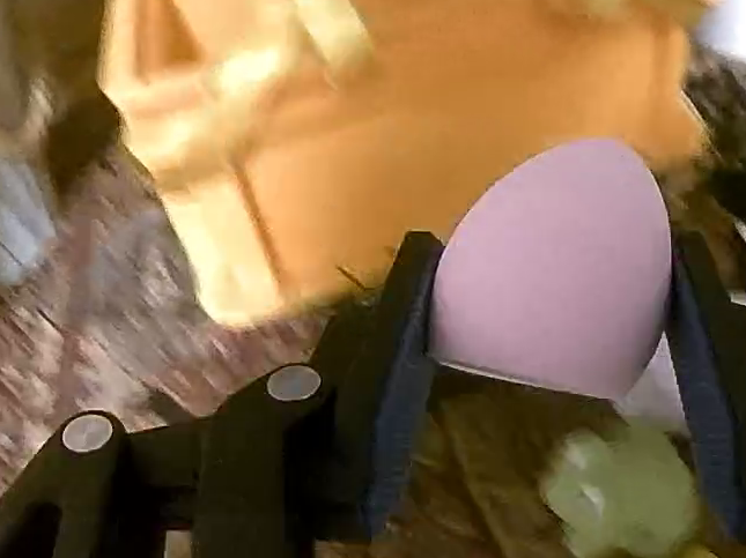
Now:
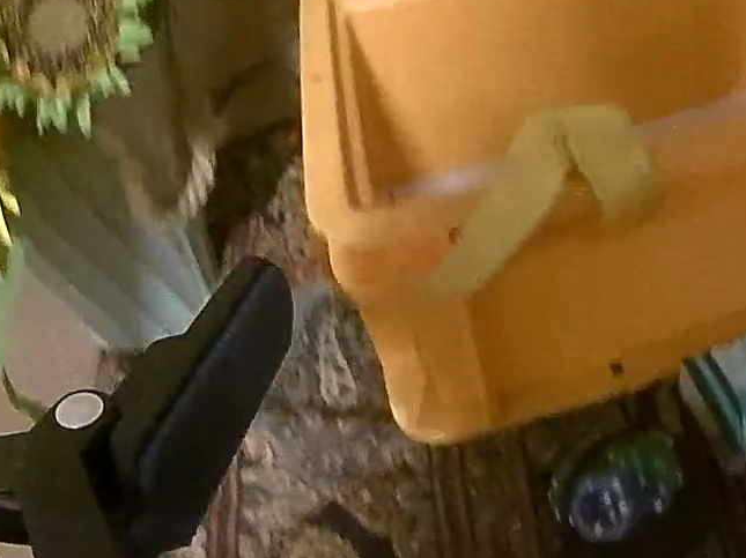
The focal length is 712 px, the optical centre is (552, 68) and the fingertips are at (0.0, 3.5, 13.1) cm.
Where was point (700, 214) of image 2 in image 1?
[429, 81]
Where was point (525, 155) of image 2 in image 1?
[265, 26]
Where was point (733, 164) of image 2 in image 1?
[445, 31]
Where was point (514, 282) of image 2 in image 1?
[276, 150]
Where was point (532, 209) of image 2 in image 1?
[272, 68]
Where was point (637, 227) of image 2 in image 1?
[369, 87]
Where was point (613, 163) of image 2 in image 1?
[332, 24]
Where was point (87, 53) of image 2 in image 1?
out of view
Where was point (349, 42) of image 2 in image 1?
out of view
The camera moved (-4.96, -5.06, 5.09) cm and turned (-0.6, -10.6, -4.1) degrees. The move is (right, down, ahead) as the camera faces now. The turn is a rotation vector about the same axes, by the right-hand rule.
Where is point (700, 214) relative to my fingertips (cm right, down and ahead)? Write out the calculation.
In image 1: (429, 81)
Lens distortion: small
With the camera's turn undone = (429, 81) rotated by (0.6, 10.6, 4.1) degrees = (561, 69)
Shift in y = 69 - 214 = -145 px
Pixels from centre = 69 - 68 = 1 px
Depth = (focal length * move down - pixels from centre * move ahead) / shift = (712 * (-5.06) - 1 * 5.09) / (-145) = (-3602.72 - 5.09) / (-145) = -3607.81 / (-145) = 24.9 cm
Right of the camera ≈ 5.3 cm
Down from the camera ≈ 5.2 cm
Offset = (right, down, depth) - fingertips = (5.3, 5.2, 24.9) - (0.0, 3.5, 13.1) = (5.3, 1.7, 11.8) cm
Between the fingers? no
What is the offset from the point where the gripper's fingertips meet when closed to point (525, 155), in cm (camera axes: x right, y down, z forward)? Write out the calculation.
In image 1: (265, 26)
Lens distortion: large, but it has little effect on this depth
With the camera's turn undone = (265, 26) rotated by (0.6, 10.6, 4.1) degrees = (412, 6)
Shift in y = 6 - 155 = -149 px
Pixels from centre = 6 - 68 = -62 px
Depth = (focal length * move down - pixels from centre * move ahead) / shift = (712 * (-5.06) - (-62) * 5.09) / (-149) = (-3602.72 - (-315.58)) / (-149) = -3287.14 / (-149) = 22.1 cm
Right of the camera = (x - centre x) * depth / focal length = (525 - 552) * 22.1 / 712 = -0.8 cm
Down from the camera = (y - centre y) * depth / focal length = (155 - 68) * 22.1 / 712 = 2.7 cm
Offset = (right, down, depth) - fingertips = (-0.8, 2.7, 22.1) - (0.0, 3.5, 13.1) = (-0.8, -0.8, 9.0) cm
Between the fingers? no
